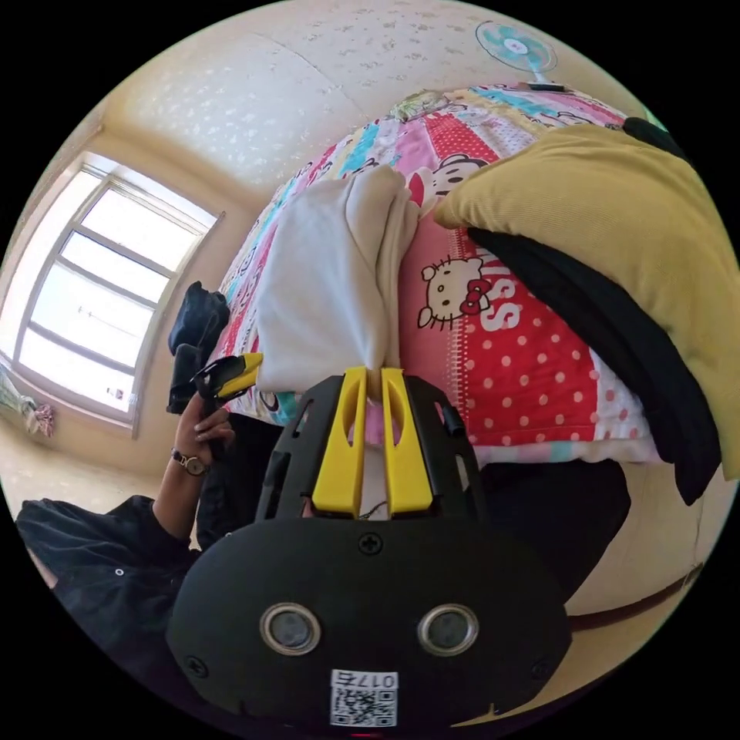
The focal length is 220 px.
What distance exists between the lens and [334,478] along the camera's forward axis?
0.215ft

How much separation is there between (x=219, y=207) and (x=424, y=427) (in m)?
2.148

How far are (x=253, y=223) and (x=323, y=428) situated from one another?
2072mm

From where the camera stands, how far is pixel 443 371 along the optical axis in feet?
0.545

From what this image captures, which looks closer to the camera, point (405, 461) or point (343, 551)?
point (343, 551)

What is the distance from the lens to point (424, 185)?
0.881 feet

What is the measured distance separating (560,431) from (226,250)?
1973mm

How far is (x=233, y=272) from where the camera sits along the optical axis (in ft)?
2.937

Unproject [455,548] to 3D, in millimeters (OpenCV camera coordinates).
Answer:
(22, 43, 42)

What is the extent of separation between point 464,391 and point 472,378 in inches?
0.44

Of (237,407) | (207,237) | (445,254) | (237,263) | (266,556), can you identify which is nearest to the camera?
(266,556)

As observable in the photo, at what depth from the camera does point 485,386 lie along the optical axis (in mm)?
147

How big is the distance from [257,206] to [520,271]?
2.090 m

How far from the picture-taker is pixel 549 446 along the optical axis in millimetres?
123

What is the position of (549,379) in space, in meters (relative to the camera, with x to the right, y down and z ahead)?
(0.128, 0.002, 0.122)

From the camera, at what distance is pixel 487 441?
0.489 ft

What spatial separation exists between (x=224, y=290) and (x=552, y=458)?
124.3 cm

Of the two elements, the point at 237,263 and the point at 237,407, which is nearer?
the point at 237,407

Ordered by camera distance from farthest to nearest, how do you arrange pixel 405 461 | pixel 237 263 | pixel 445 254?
pixel 237 263
pixel 445 254
pixel 405 461

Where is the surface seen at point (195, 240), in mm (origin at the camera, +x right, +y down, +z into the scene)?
(-1452, -1147, 1239)

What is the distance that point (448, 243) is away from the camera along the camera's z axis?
0.655 ft

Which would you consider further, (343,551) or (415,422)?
(415,422)

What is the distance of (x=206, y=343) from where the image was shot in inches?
24.72
